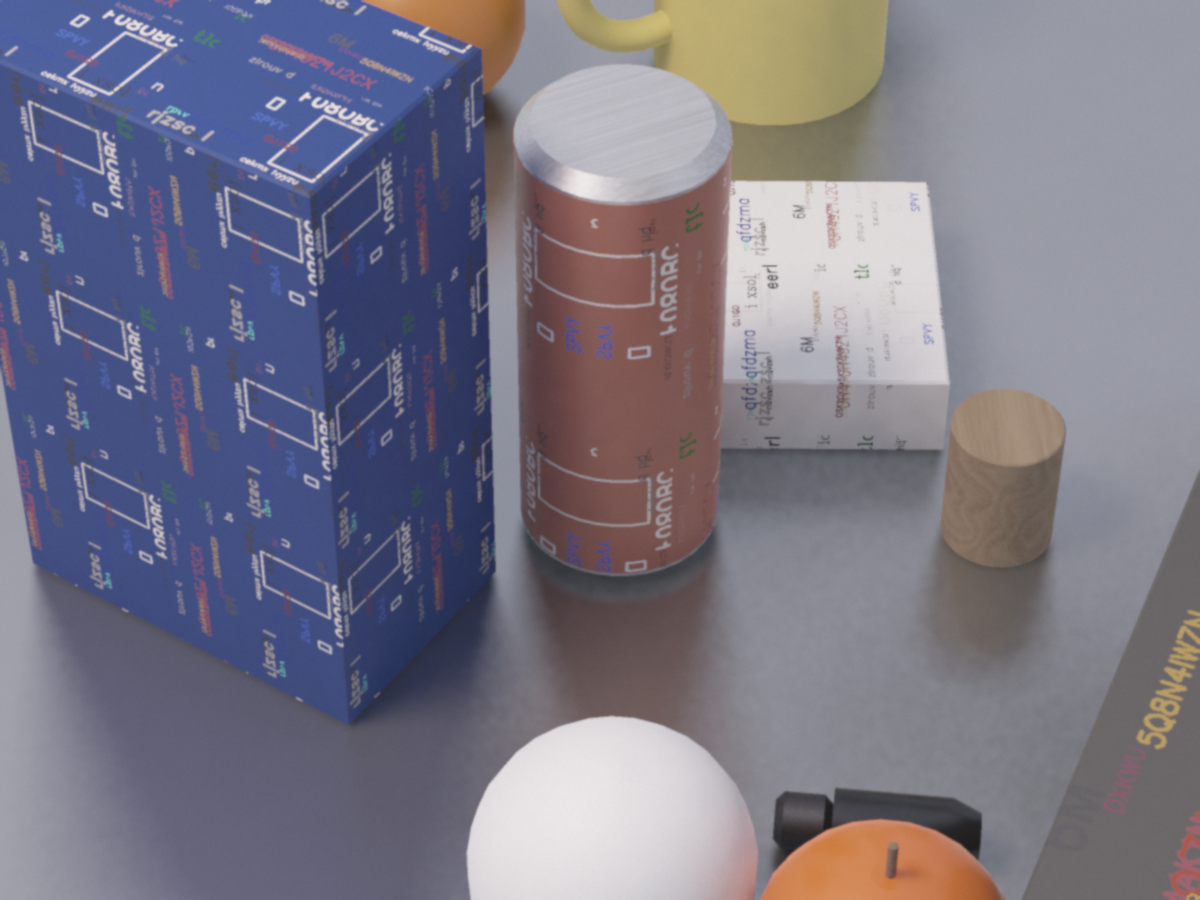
How far is the cylinder seen at [1002, 477] from where the picture was taken in mm? Just the number. Answer: 840
Of the spot at [879, 252] and the spot at [53, 852], which one is farther from the camera? Answer: spot at [879, 252]
Q: distance between the can seen at [621, 315] and the spot at [885, 319] in mm? Just the number. Answer: 128
the depth at the spot at [1010, 885] in mm? Just the number. Answer: 785
Could you figure out which of the box seen at [833, 318] and the spot at [360, 19] is farther away? Answer: box seen at [833, 318]
What distance is the can seen at [621, 315] from the camera at in mm? Just the number. Answer: 793
How much greater is the camera distance to the spot at [885, 319] than to the spot at [244, 301] in mm? Just the number. Answer: 157
Please verify whether the lens is less than 2000 mm from the spot at [497, 294]. Answer: Yes.
